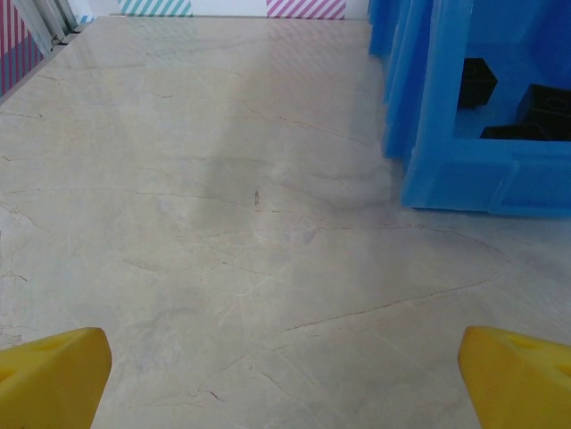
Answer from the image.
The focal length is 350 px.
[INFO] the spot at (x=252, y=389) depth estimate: 6 in
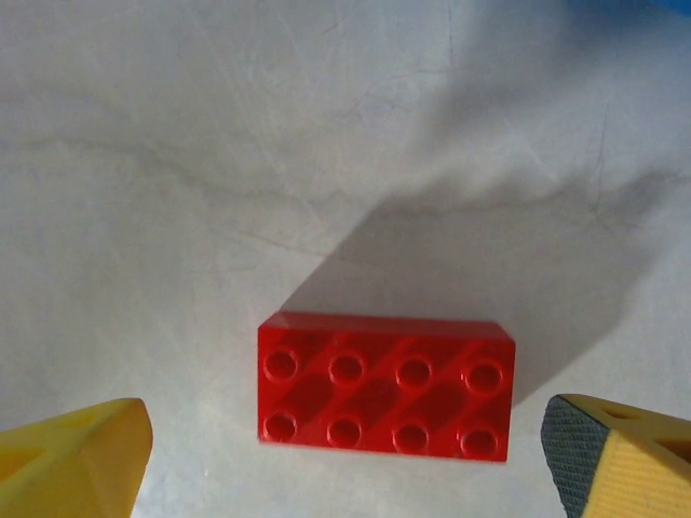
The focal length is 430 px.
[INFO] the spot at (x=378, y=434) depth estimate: 4 in
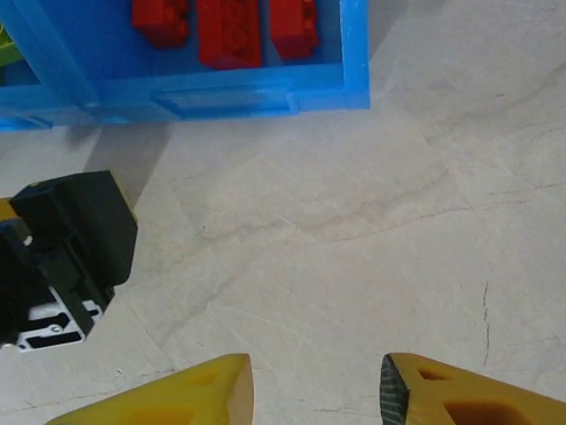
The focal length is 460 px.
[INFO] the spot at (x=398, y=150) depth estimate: 10 in
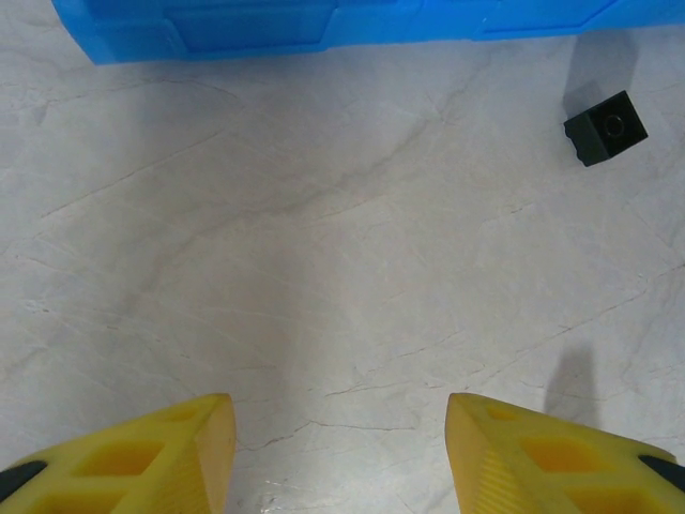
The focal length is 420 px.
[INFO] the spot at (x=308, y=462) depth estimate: 9 in
